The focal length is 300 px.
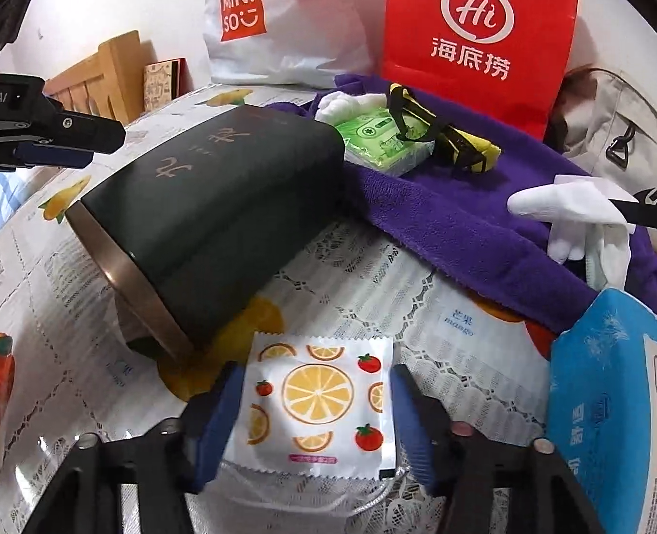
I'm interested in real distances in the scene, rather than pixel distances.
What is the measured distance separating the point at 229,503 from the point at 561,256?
23.1 cm

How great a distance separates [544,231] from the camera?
7.25 inches

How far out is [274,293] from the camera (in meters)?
0.15

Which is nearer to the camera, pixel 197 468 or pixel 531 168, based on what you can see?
pixel 197 468

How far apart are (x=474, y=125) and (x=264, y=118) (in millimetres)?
234

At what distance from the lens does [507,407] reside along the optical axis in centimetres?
11.3

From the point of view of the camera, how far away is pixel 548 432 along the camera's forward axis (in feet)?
0.32

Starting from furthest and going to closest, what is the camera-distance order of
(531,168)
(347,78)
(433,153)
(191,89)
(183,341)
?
1. (191,89)
2. (347,78)
3. (531,168)
4. (433,153)
5. (183,341)

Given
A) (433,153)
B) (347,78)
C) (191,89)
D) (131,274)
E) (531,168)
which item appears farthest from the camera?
(191,89)

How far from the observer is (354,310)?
5.66 inches

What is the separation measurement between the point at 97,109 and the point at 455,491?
52.91 inches

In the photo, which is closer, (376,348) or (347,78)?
(376,348)

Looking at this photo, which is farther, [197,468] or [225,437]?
[225,437]

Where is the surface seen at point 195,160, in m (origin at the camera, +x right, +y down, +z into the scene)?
(-0.057, -0.047, 0.114)

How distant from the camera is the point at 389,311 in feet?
0.47

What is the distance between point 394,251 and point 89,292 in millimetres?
187

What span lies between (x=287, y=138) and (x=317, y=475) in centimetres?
14.3

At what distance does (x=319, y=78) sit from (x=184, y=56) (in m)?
0.52

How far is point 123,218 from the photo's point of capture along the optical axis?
91 mm

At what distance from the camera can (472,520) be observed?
0.127 feet

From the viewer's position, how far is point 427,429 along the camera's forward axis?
0.239 ft

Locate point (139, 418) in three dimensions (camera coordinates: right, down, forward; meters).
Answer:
(-0.084, 0.066, 0.099)

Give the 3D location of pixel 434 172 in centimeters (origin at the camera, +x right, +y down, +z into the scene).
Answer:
(8.4, -7.6, 21.7)
